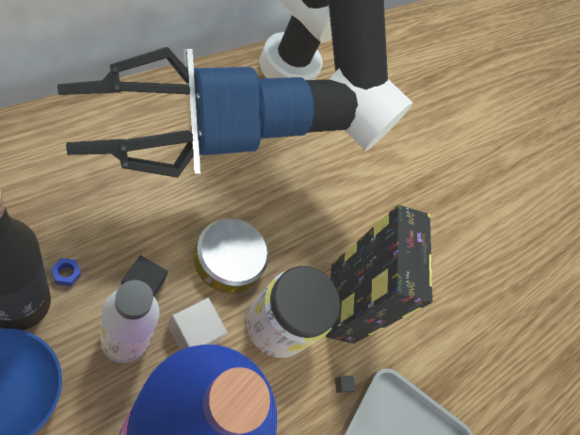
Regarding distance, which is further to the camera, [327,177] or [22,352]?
[327,177]

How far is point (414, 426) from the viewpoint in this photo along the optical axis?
596mm

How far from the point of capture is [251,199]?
66.2cm

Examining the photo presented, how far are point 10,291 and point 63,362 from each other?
13.1 centimetres

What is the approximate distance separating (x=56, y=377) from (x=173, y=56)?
31.8 cm

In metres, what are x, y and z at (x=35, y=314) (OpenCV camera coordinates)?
(-0.246, 0.093, 0.485)

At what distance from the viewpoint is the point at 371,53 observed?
1.645 ft

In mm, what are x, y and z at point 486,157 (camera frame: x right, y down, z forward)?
(322, -98, 846)

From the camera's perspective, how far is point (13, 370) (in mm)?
484

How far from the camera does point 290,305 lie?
50.4 cm

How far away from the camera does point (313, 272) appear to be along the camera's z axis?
20.81 inches

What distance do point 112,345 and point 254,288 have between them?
0.190 metres

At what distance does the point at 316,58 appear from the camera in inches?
30.22

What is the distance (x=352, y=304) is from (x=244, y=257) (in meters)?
0.133

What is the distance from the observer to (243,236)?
0.594 m

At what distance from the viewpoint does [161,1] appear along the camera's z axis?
2.288 feet

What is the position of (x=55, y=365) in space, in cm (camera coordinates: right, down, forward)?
(-22.4, 14.2, 48.0)

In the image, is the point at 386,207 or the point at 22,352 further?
the point at 386,207

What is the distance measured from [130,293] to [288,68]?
448 millimetres

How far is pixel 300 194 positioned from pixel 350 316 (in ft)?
0.660
